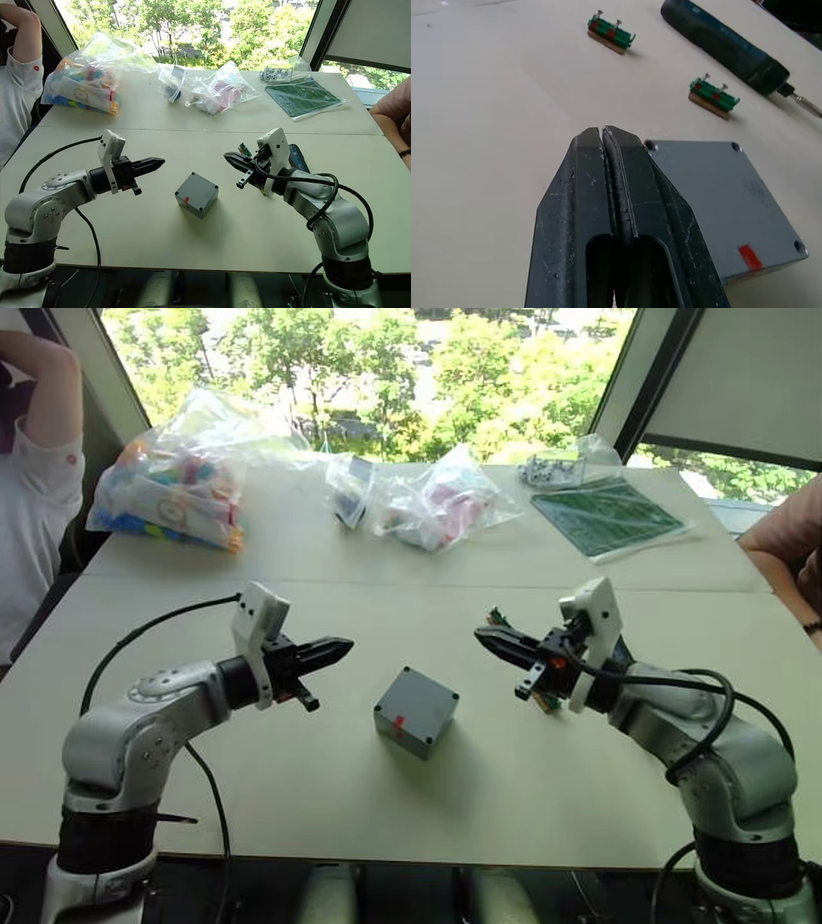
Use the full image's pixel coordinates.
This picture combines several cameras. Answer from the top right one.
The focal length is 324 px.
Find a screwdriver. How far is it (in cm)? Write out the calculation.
Position in the image: (725, 49)
Edges: (736, 75), (757, 47)
Apparent size = sqrt((757 - 736)^2 + (75 - 47)^2) = 35 px
Actual size: about 4.0 cm
Distance = focal length * actual size / apparent size = 324 * 4.0 / 35 = 37.0 cm
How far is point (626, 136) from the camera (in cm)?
8.5
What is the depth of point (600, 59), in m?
0.316
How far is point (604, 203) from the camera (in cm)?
6.3
